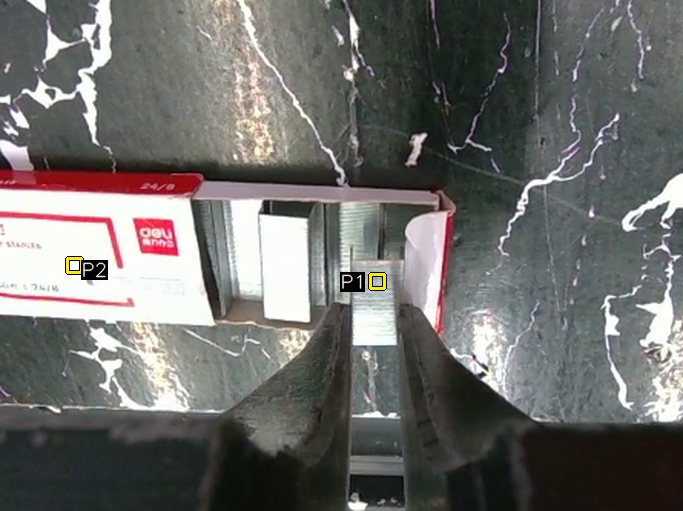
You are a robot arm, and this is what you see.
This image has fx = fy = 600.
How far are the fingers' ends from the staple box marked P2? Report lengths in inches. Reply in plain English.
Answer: From the end effector fingertips to the staple box marked P2 it is 3.1 inches.
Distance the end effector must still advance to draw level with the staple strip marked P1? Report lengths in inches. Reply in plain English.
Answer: Ignoring sideways offset, the staple strip marked P1 is ahead of the fingertips along the gripper's axis by 0.2 inches.
